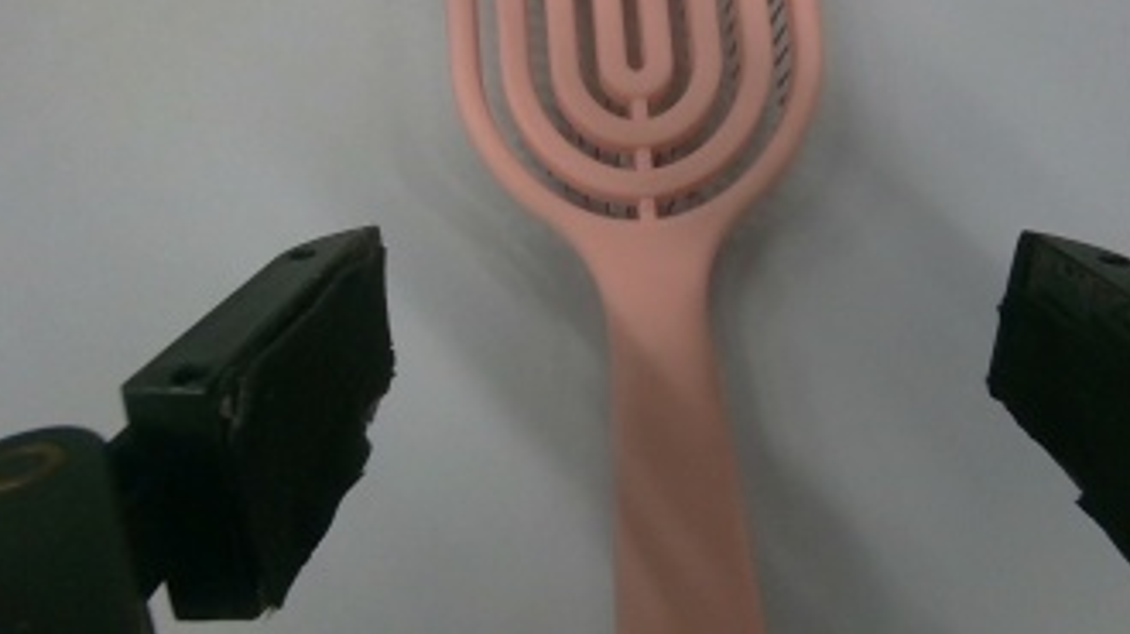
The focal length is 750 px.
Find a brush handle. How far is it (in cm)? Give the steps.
Position in the image: (689, 598)
Opposite edges: (617, 448), (730, 442)
Size in pixels = √((730 - 617)² + (448 - 442)²) = 113 px
True size ≈ 2.1 cm
Distance from the camera = focal length × true size / size in pixels = 750 × 2.1 / 113 = 13.9 cm
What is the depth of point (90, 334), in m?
0.163
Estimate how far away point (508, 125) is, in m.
0.174
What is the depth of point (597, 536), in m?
0.160
